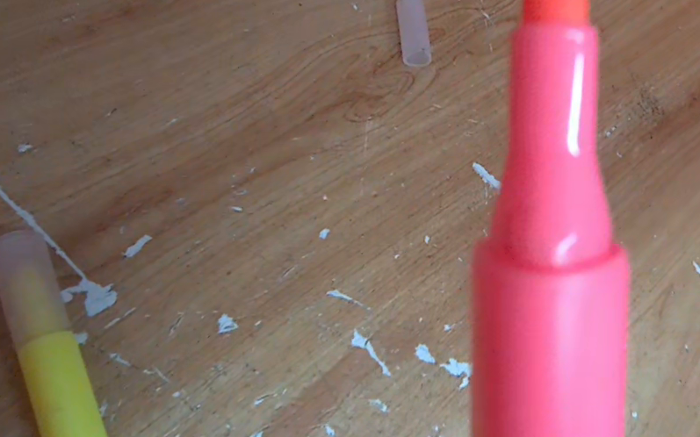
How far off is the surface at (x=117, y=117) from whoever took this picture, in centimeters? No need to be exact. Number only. 28
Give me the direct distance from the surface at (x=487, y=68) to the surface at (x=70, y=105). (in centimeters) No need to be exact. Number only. 19
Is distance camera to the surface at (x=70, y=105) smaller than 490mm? yes
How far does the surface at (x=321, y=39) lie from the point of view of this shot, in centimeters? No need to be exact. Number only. 31
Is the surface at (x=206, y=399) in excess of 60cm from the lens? no
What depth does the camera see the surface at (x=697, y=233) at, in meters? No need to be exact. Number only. 0.33
